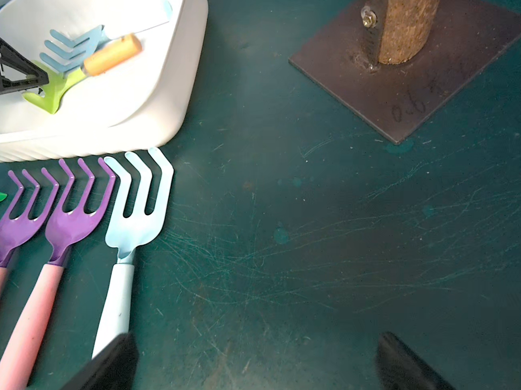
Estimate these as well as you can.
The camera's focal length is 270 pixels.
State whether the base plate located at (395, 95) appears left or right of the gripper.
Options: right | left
right
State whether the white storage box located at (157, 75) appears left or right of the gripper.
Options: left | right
left
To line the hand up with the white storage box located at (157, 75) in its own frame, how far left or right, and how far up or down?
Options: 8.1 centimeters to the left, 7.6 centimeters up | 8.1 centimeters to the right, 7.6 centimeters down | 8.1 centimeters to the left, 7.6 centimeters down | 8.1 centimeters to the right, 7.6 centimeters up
8.1 centimeters to the left, 7.6 centimeters up
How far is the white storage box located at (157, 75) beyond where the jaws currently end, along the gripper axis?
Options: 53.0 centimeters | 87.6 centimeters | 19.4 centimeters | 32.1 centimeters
19.4 centimeters
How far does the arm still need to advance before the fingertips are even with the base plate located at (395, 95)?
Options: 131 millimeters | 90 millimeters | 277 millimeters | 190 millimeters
190 millimeters
